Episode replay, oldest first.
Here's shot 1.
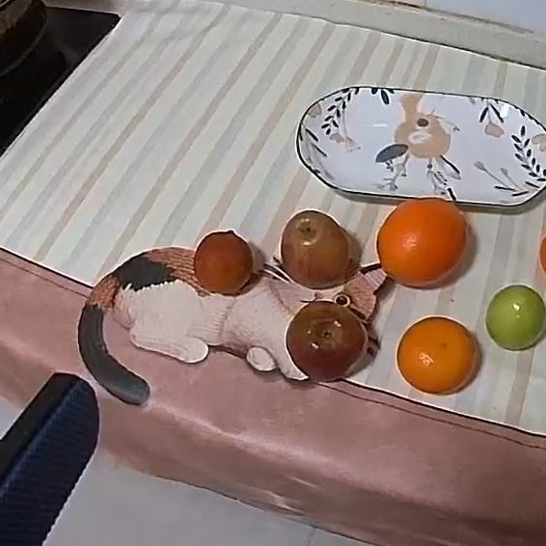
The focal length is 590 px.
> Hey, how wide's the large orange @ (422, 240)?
It measures about 0.080 m.
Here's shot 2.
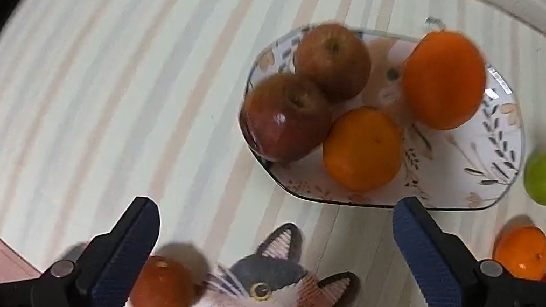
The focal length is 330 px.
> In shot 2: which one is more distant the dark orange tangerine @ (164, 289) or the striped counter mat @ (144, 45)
Farther: the striped counter mat
